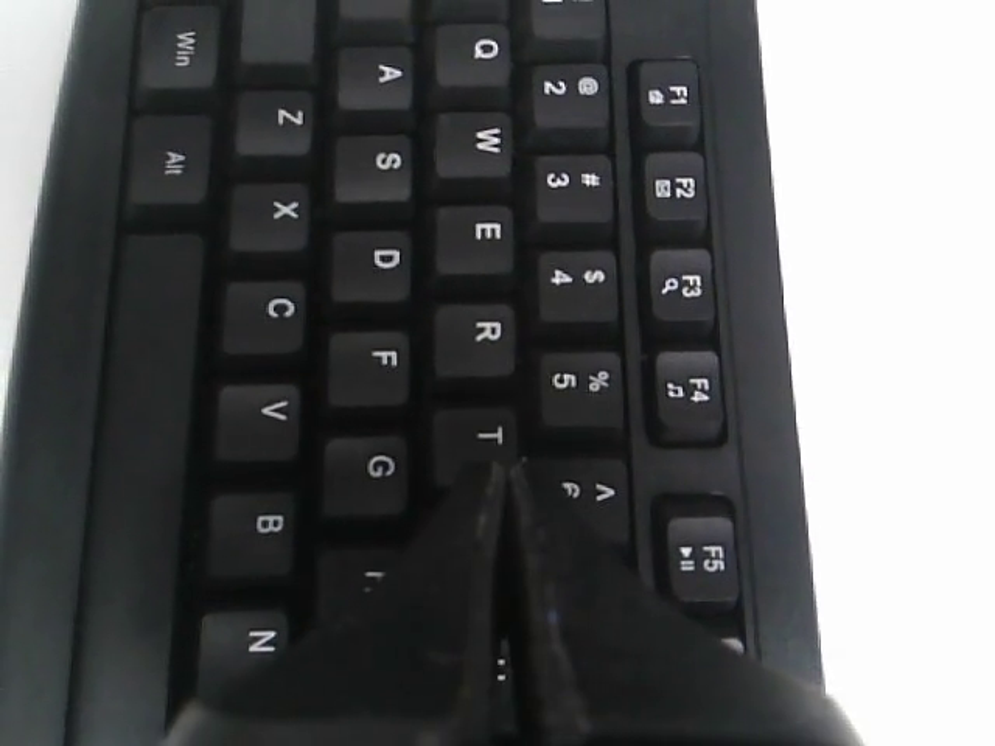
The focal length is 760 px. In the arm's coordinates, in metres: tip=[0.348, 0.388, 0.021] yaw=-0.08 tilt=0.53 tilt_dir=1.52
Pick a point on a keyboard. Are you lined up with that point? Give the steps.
Keyboard: pixel (367, 247)
Spot straight below the gripper: (505, 550)
Error right in the image ≈ -0.026 m
Error up in the image ≈ 0.053 m
Image right, in the arm's axes = (cos(yaw), sin(yaw)) = (cos(-0.08), sin(-0.08)) = (0.997, -0.080)
Image up, in the arm's axes = (-sin(yaw), cos(yaw)) = (0.080, 0.997)
Move = error right × image right + error up × image up = -0.026 × (0.997, -0.080) + 0.053 × (0.080, 0.997) = (-0.022, 0.055) m
Goal = tip + move = (0.348, 0.388) + (-0.022, 0.055) = (0.326, 0.443) m
Length of the move = √((-0.022)² + 0.055²) = 0.059 m
Lined up (within 0.02 m)? 0.059 ≥ 0.02, so no
